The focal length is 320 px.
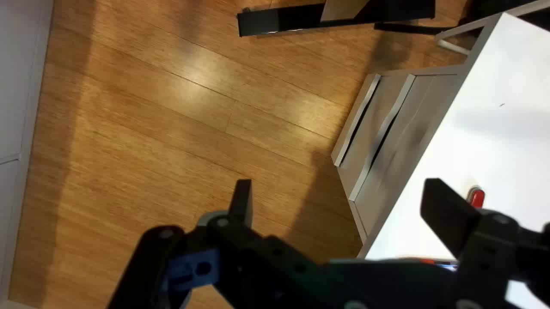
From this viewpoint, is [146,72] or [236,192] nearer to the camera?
[236,192]

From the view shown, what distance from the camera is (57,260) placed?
1534mm

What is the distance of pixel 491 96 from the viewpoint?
1.475ft

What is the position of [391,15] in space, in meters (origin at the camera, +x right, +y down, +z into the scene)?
(0.370, -0.455, 1.019)

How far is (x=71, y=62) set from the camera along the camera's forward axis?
1287 mm

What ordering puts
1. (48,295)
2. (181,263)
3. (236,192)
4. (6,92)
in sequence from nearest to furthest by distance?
1. (181,263)
2. (236,192)
3. (6,92)
4. (48,295)

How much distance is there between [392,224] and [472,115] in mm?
203

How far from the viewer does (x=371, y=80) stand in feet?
3.477

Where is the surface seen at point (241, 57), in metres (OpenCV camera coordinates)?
(-0.136, -0.383, 1.222)

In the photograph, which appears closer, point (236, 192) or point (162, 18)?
point (236, 192)

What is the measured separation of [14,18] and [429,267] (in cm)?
146.6

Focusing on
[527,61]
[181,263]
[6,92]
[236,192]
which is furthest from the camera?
[6,92]

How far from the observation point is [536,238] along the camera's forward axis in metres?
0.113

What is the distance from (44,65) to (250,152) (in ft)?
3.021

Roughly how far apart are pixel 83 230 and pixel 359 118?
1345mm

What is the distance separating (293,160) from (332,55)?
43.6cm

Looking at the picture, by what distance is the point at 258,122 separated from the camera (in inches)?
50.08

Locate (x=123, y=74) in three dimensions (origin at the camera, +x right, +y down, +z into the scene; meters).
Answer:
(-0.619, -0.332, 1.278)

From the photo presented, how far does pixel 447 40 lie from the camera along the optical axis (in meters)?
1.111

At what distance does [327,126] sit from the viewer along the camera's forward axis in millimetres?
1247

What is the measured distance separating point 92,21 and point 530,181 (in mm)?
1464

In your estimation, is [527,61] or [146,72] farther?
[146,72]

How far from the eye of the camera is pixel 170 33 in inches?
48.34
